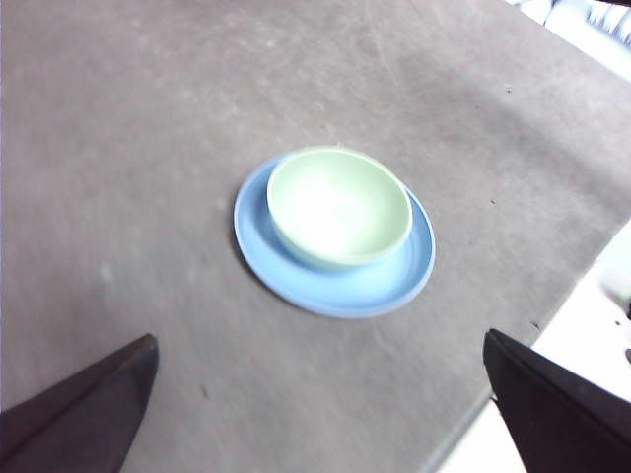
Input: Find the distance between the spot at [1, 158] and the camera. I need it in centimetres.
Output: 42.7 cm.
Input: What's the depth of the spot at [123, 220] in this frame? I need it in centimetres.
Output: 41.5 cm.
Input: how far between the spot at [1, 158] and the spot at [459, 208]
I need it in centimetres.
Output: 47.9 cm.
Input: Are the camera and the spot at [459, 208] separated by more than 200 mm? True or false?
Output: True.
